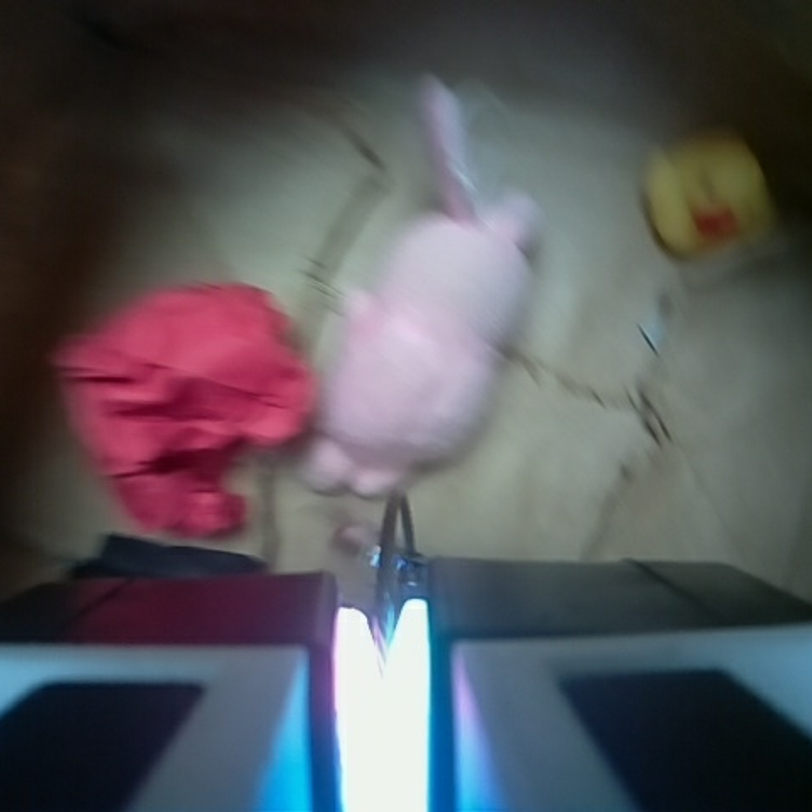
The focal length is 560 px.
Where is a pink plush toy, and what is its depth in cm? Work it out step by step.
Position in the image: (411, 379)
Edges: (377, 284), (515, 331)
Span in the image = √((515 - 377)² + (331 - 284)²) = 146 px
Real span ≈ 3.5 cm
Depth = focal length · real span / span in the image = 560 · 3.5 / 146 = 13.4 cm
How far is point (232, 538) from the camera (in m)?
0.16
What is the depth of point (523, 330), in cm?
16.4
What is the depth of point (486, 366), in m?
0.13
